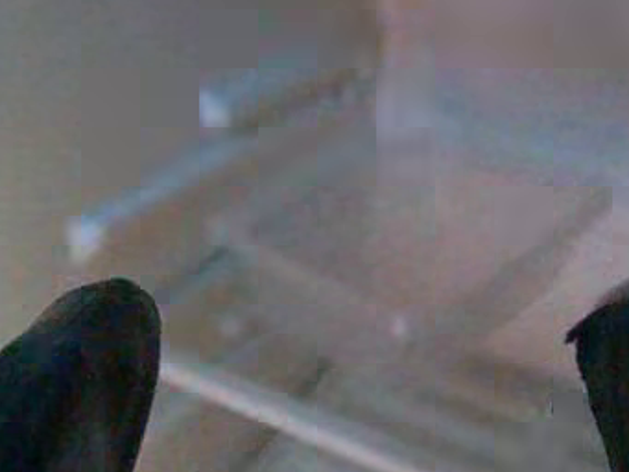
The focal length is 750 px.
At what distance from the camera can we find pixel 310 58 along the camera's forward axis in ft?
1.263

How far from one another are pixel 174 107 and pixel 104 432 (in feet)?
0.811

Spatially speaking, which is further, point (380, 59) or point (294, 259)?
point (380, 59)

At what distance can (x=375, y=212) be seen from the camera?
0.366m

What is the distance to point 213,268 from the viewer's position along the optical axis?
0.359 metres

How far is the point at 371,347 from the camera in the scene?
10.64 inches

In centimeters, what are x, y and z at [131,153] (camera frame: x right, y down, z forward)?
(-7.3, -3.3, 30.0)

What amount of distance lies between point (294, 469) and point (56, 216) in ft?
0.692

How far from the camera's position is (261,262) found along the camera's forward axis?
1.031 feet

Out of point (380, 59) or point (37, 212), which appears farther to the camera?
point (380, 59)

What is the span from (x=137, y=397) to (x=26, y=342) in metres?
0.018

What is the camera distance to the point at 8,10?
23.4cm

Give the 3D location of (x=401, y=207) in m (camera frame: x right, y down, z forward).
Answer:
(0.042, -0.014, 0.372)

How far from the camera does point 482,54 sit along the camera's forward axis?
394mm

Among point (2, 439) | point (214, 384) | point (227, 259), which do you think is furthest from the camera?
point (227, 259)

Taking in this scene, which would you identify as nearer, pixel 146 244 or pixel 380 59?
pixel 146 244

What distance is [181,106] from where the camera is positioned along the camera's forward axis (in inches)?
12.48

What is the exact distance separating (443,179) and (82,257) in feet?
0.643

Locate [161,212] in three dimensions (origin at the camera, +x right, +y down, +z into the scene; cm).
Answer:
(-6.6, -1.0, 32.2)

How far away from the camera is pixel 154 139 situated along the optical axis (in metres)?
0.308

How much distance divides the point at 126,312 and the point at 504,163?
0.342 m

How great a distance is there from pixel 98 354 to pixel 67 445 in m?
0.012

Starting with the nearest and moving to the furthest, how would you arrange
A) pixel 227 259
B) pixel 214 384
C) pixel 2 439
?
pixel 2 439 → pixel 214 384 → pixel 227 259
